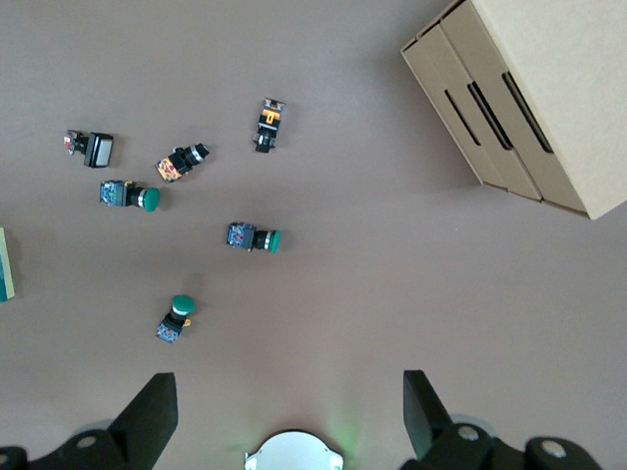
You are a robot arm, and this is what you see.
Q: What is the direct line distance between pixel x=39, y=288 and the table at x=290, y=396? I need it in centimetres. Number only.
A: 47.4
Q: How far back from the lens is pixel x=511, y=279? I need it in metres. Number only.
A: 0.658
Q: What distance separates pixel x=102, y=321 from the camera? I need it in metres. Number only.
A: 0.668
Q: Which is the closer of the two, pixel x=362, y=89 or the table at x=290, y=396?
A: pixel x=362, y=89
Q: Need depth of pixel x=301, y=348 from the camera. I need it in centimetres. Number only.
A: 68.7
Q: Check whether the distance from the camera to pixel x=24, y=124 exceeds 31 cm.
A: Yes.
